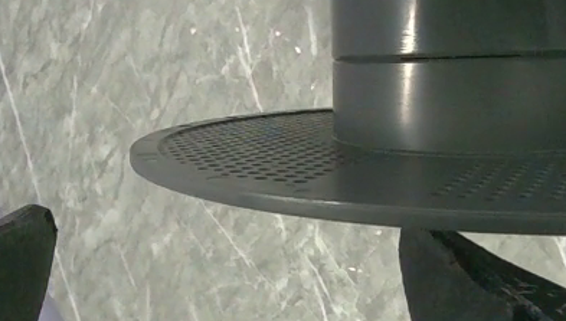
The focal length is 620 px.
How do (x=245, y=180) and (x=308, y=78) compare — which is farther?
(x=308, y=78)

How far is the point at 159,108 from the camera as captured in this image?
1.305 ft

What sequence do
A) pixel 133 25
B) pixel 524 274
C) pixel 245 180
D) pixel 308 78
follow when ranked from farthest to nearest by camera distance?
pixel 133 25
pixel 308 78
pixel 245 180
pixel 524 274

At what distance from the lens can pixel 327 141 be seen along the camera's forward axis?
0.180 metres

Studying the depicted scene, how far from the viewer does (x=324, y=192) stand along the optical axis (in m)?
0.123

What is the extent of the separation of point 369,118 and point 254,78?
0.194 meters

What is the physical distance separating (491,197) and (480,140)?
41 millimetres

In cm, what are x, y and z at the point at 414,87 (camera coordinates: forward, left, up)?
(15.7, -3.2, 1.8)

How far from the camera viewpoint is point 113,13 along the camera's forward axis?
40.8 centimetres

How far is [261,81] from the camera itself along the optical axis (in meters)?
0.351

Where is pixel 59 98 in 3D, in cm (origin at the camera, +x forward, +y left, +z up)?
(45.2, 16.6, 4.6)

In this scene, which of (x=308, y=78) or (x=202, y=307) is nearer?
(x=308, y=78)

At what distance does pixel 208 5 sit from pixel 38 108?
18.6cm

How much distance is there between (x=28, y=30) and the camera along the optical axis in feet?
1.515

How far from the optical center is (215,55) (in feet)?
1.201

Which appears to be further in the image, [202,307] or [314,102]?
[202,307]

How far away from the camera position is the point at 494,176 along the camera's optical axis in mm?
132

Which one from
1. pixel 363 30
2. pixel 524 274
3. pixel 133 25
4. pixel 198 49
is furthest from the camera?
pixel 133 25

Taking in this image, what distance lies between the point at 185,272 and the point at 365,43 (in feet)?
0.909

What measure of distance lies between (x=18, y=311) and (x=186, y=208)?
27.3 centimetres

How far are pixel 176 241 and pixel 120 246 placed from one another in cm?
5.7

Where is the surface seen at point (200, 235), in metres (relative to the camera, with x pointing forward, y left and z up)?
(0.394, 0.053, -0.047)

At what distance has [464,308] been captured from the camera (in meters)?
0.106
